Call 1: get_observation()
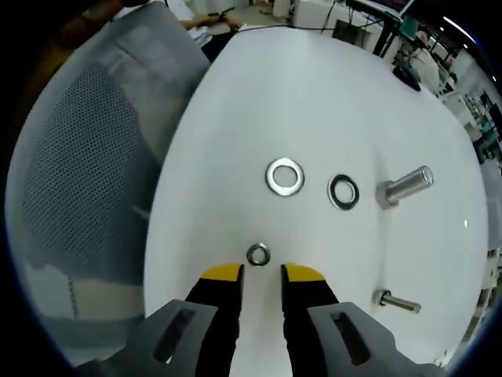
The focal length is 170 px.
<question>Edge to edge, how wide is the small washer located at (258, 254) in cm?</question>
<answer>1.9 cm</answer>
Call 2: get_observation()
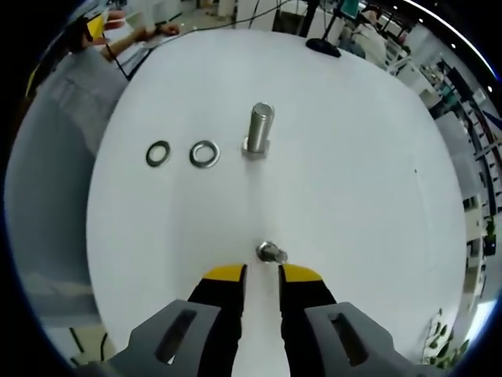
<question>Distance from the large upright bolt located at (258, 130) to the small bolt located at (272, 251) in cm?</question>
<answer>11.4 cm</answer>
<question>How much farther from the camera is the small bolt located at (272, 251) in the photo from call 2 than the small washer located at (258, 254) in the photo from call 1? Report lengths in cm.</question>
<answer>2.2 cm</answer>
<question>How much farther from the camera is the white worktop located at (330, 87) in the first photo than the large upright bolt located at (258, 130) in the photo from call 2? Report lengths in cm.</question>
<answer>4.7 cm</answer>
